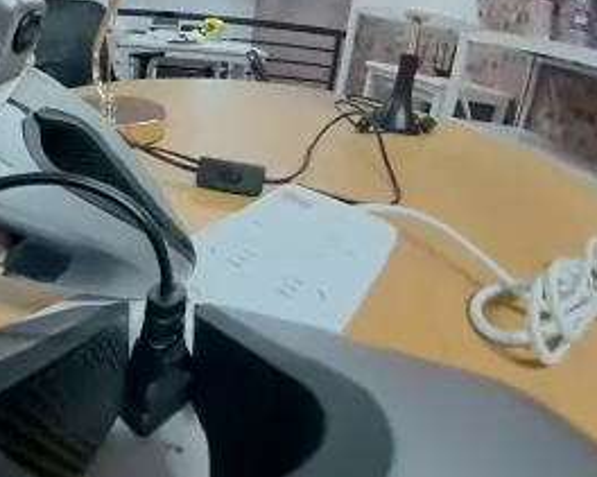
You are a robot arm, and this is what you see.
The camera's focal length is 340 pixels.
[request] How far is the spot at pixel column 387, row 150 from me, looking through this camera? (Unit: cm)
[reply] I'd estimate 48.5 cm.
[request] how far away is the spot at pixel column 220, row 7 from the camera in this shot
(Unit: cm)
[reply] The camera is 368.0 cm from the spot at pixel column 220, row 7.
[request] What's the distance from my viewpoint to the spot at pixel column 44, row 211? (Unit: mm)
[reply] Maybe 77 mm.
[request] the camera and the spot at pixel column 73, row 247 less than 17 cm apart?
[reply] Yes.
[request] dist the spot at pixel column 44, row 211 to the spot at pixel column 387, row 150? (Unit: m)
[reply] They're about 0.467 m apart.
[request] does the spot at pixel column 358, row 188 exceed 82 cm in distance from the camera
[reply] No.
